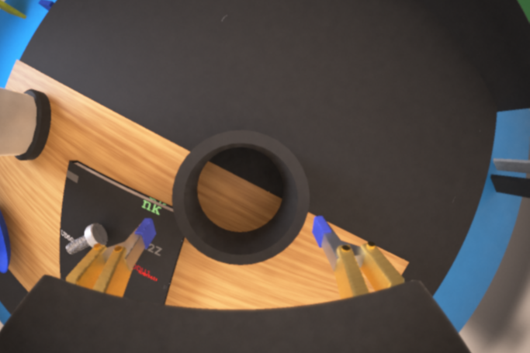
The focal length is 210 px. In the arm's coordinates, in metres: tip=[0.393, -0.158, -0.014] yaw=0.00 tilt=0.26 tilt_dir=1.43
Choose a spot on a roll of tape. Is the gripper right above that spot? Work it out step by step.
Roll of tape: pixel (245, 241)
Where the gripper would land: (233, 206)
Gap right in the image ≈ 0.009 m
Gap up in the image ≈ -0.024 m
Image right, in the arm's axes = (cos(yaw), sin(yaw)) = (cos(0.00), sin(0.00)) = (1.000, 0.000)
Image up, in the arm's axes = (-sin(yaw), cos(yaw)) = (0.000, 1.000)
Move = gap right × image right + gap up × image up = 0.009 × (1.000, 0.000) + (-0.024) × (0.000, 1.000) = (0.009, -0.024) m
Target = tip + move = (0.393, -0.158) + (0.009, -0.024) = (0.402, -0.182) m
Distance to move = √(0.009² + (-0.024)²) = 0.026 m
Lined up (within 0.02 m)? 0.026 ≥ 0.02, so no
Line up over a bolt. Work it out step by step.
Bolt: pixel (91, 237)
Where the gripper would land: (233, 206)
Gap right in the image ≈ -0.127 m
Gap up in the image ≈ -0.020 m
Image right, in the arm's axes = (cos(yaw), sin(yaw)) = (cos(0.00), sin(0.00)) = (1.000, 0.000)
Image up, in the arm's axes = (-sin(yaw), cos(yaw)) = (0.000, 1.000)
Move = gap right × image right + gap up × image up = -0.127 × (1.000, 0.000) + (-0.020) × (0.000, 1.000) = (-0.127, -0.020) m
Target = tip + move = (0.393, -0.158) + (-0.127, -0.020) = (0.266, -0.178) m
Distance to move = √((-0.127)² + (-0.020)²) = 0.129 m
Already lined up (within 0.02 m)? 0.129 ≥ 0.02, so no
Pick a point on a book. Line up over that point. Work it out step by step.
Book: pixel (118, 224)
Where the gripper would land: (233, 206)
Gap right in the image ≈ -0.109 m
Gap up in the image ≈ -0.014 m
Image right, in the arm's axes = (cos(yaw), sin(yaw)) = (cos(0.00), sin(0.00)) = (1.000, 0.000)
Image up, in the arm's axes = (-sin(yaw), cos(yaw)) = (0.000, 1.000)
Move = gap right × image right + gap up × image up = -0.109 × (1.000, 0.000) + (-0.014) × (0.000, 1.000) = (-0.109, -0.014) m
Target = tip + move = (0.393, -0.158) + (-0.109, -0.014) = (0.284, -0.172) m
Distance to move = √((-0.109)² + (-0.014)²) = 0.110 m
Already lined up (within 0.02 m)? 0.110 ≥ 0.02, so no
